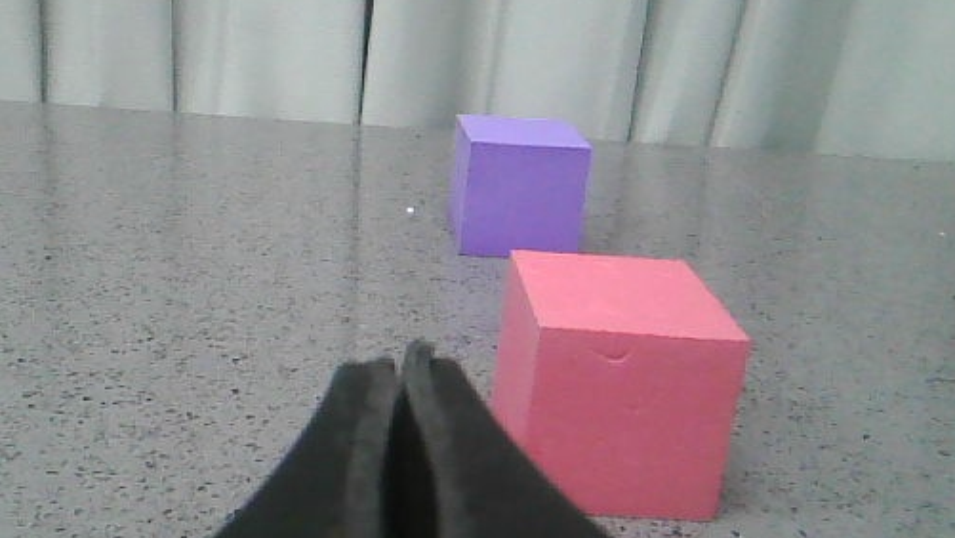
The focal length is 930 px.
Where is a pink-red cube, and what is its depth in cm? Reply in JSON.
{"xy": [620, 361], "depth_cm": 26.1}
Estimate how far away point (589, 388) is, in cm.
26.4
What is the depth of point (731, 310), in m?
0.435
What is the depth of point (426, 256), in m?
0.470
